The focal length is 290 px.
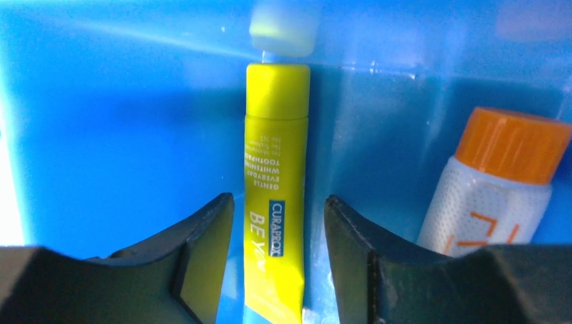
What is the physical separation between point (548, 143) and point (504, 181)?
1.6 centimetres

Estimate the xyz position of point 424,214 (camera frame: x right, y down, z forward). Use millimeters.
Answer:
(64, 22, 130)

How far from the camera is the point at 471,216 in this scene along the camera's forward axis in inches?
3.79

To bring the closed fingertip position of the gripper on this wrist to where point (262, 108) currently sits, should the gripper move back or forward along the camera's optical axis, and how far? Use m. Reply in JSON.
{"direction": "back", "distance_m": 0.021}

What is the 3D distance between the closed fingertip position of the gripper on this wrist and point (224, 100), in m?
0.064

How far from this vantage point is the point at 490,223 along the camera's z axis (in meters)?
0.094

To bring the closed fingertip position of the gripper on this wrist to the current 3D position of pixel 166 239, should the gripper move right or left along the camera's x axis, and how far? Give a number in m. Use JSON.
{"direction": "left", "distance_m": 0.032}

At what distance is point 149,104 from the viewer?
19.4 cm

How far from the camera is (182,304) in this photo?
7.3cm

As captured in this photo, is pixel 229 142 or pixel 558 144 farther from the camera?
pixel 229 142

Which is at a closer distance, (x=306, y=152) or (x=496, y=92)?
(x=496, y=92)

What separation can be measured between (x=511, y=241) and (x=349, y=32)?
0.100 metres

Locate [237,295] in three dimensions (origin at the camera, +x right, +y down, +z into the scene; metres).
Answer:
(-0.030, 0.087, 0.194)

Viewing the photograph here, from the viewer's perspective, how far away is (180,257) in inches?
2.92

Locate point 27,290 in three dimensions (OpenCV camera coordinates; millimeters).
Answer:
(-29, 14, 33)

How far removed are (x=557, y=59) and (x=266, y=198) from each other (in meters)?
0.120

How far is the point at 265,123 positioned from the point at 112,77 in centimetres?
13.0

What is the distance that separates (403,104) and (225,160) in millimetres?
103

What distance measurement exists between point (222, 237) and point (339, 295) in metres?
0.051

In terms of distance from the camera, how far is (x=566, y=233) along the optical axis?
0.358 ft

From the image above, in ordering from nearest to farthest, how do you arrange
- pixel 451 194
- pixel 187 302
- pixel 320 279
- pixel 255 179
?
pixel 187 302 → pixel 451 194 → pixel 255 179 → pixel 320 279

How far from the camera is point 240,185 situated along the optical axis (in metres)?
0.175

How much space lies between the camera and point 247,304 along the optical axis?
17.5cm

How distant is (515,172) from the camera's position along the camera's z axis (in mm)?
88

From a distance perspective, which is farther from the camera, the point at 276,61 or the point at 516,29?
the point at 276,61

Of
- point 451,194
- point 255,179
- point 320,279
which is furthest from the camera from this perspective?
point 320,279

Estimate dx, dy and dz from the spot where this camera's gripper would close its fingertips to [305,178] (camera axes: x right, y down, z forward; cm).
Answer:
(1.5, -1.1, 0.4)
